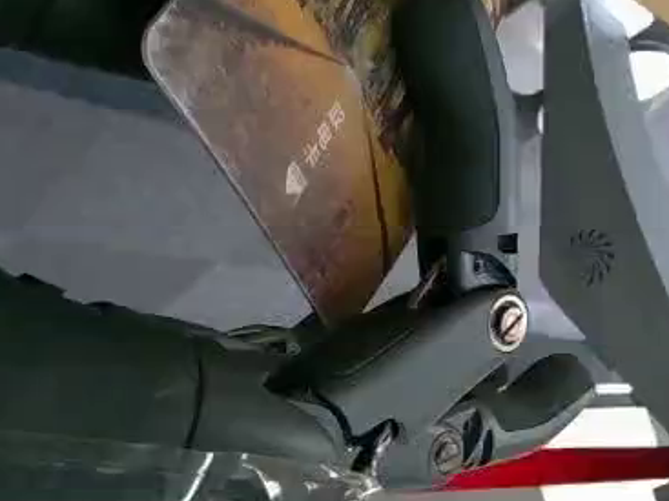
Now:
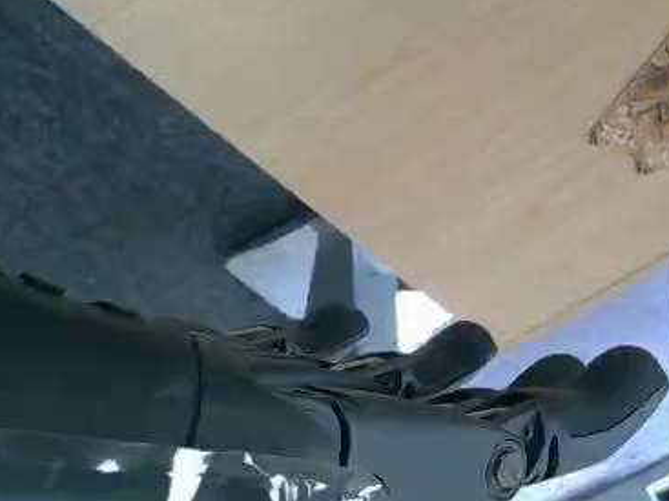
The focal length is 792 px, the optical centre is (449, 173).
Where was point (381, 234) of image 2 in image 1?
out of view
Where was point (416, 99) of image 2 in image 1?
out of view
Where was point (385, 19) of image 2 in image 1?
out of view
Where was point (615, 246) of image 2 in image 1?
out of view
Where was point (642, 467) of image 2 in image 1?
out of view
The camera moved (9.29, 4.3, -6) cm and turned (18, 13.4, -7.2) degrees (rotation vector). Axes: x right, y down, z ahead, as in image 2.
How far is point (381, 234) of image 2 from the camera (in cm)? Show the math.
Match in image 1: out of view, so can't triangulate
Estimated depth ≈ 47.2 cm
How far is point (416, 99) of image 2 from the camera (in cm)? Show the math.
Match in image 1: out of view, so can't triangulate
Estimated depth ≈ 40.4 cm
